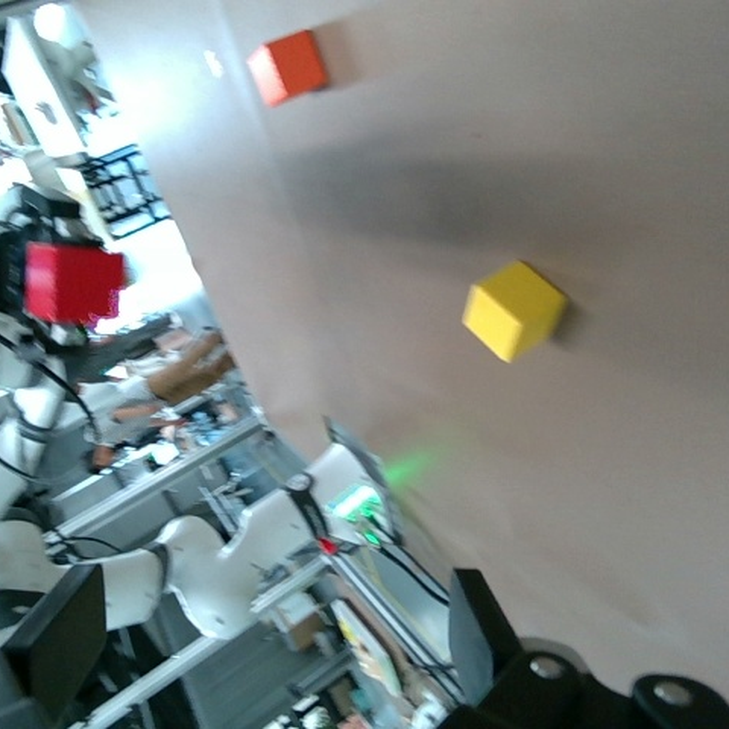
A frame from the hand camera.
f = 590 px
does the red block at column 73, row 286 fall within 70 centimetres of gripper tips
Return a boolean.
True

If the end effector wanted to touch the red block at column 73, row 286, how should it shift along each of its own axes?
Left 16.0 centimetres, up 8.7 centimetres and forward 25.7 centimetres

